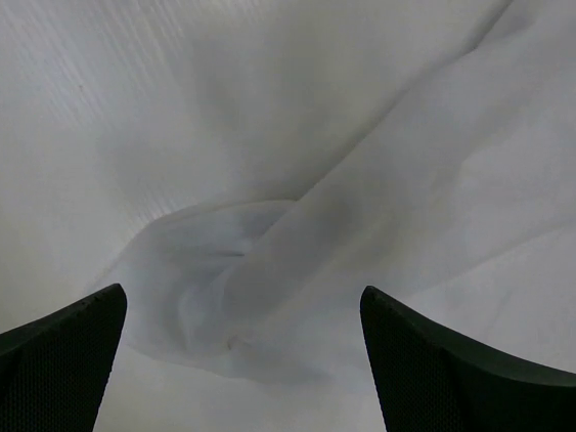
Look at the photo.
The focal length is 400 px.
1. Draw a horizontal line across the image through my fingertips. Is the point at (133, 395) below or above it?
Below
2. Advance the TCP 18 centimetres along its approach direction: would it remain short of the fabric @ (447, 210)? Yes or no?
No
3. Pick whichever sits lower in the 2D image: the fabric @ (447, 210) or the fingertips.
The fingertips
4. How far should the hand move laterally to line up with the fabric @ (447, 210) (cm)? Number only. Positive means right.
11.3
